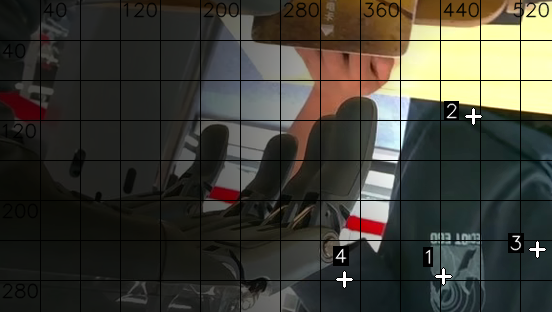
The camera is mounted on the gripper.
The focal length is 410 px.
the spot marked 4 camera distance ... 39 centimeters.
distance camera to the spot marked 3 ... 39 centimeters.
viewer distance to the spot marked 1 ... 38 centimeters.
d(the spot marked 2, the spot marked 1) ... 17 centimeters.
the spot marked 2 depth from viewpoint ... 43 centimeters.
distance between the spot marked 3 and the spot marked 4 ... 19 centimeters.
